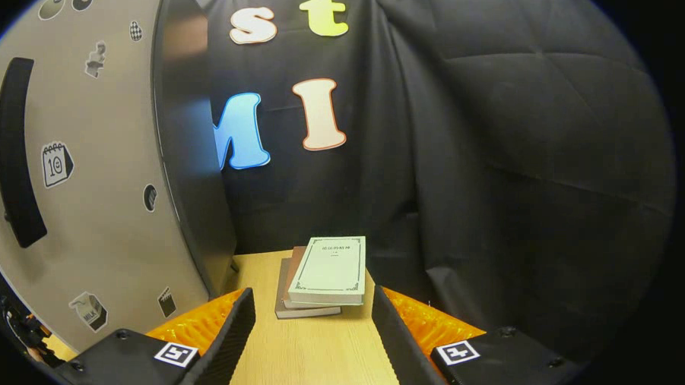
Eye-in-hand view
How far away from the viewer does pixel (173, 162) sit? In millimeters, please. 329 millimeters
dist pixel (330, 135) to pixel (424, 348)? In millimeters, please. 803 millimeters
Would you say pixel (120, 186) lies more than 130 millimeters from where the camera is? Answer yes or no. yes
